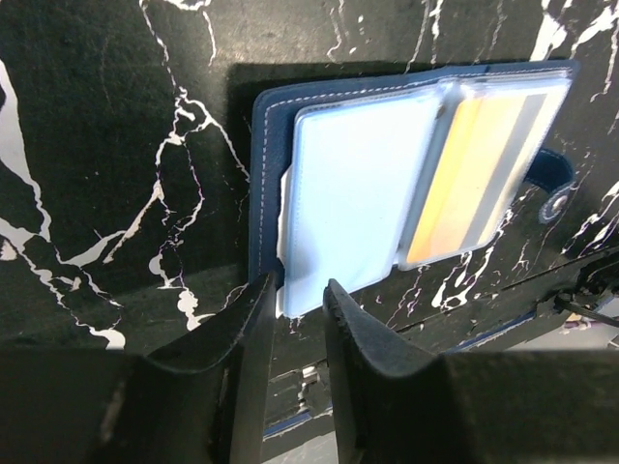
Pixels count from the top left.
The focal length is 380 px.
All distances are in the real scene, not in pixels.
Straight-line distance, point 153,318 to point 311,99: 0.11 metres.
Looking through the camera, point 311,99 is about 0.11 metres away.
In this image, the depth of point 178,318 is roughly 0.16 metres.
Relative to the camera, point 153,318 sits at a depth of 0.16 metres.
Weighing point 347,408 against point 414,172 for camera distance, the nearer is point 347,408.
